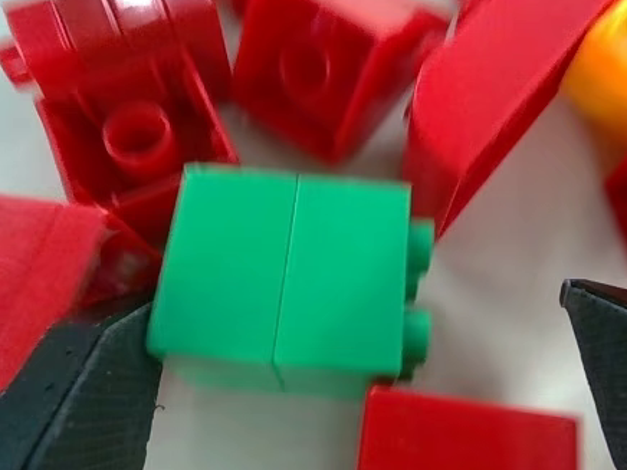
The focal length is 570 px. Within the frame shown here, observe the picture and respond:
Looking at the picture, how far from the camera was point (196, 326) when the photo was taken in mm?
86

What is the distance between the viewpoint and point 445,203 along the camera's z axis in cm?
10.4

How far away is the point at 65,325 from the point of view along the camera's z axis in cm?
7.5

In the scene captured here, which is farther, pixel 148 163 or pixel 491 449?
pixel 148 163

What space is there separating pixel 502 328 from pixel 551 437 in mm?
38

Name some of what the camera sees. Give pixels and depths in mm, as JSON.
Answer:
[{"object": "green block", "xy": [289, 278], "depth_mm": 88}]

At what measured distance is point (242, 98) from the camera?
0.129 m

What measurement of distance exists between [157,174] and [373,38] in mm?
49

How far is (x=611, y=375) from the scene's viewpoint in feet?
0.272

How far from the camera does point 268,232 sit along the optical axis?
91mm

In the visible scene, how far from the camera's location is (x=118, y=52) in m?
0.111

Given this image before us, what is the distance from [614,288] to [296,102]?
7.2cm

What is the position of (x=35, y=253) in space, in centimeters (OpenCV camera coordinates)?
(-4.4, 0.3, 9.1)

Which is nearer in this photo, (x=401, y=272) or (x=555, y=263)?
(x=401, y=272)

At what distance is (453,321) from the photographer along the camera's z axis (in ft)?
0.382

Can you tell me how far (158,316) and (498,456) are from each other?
0.053m

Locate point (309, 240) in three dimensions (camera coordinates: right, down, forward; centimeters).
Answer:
(0.0, 0.1, 9.0)
